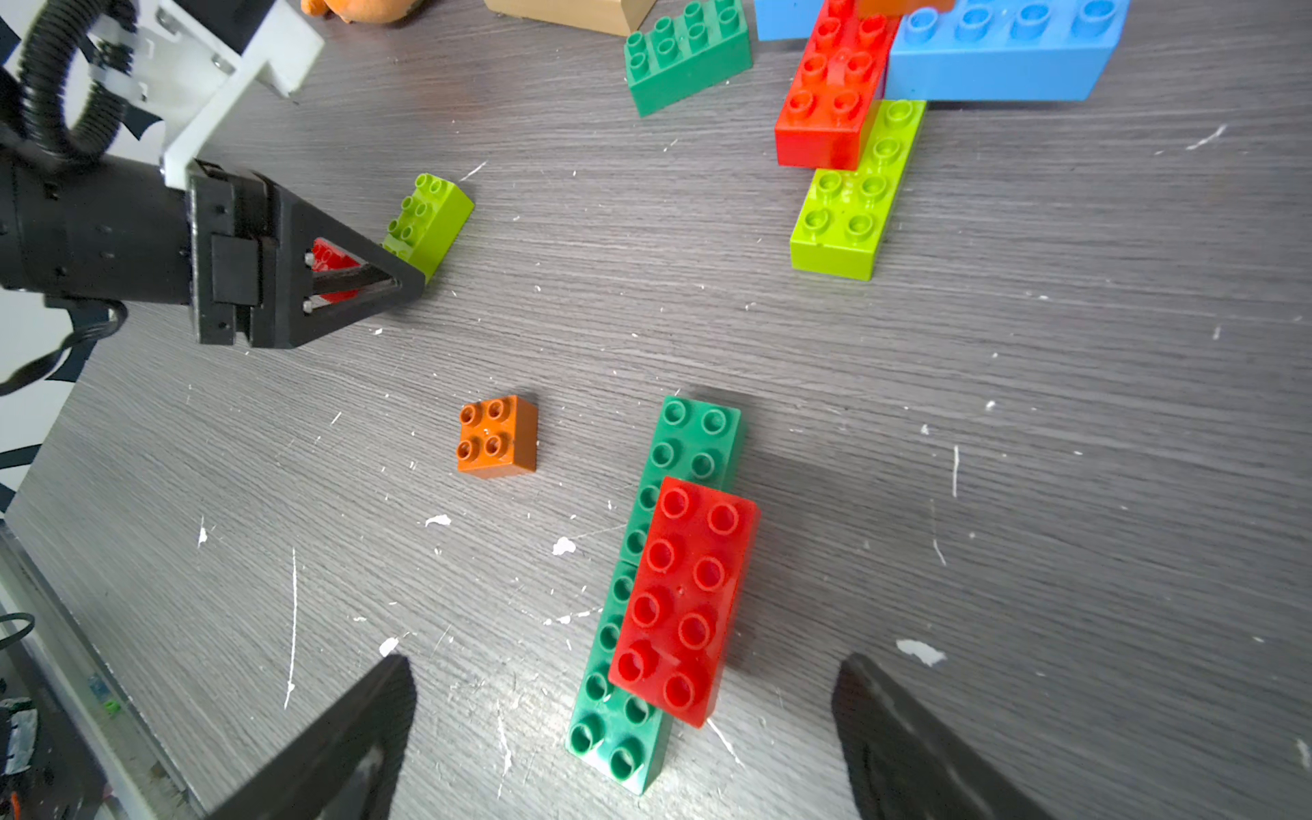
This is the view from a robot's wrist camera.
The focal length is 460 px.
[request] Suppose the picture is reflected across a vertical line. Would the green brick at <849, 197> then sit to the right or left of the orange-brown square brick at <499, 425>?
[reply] left
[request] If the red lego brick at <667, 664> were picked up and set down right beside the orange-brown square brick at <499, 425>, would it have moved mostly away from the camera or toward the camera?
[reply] away from the camera
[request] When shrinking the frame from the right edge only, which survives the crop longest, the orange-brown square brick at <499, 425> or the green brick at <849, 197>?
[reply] the orange-brown square brick
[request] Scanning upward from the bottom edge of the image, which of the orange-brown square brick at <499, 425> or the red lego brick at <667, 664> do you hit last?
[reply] the orange-brown square brick
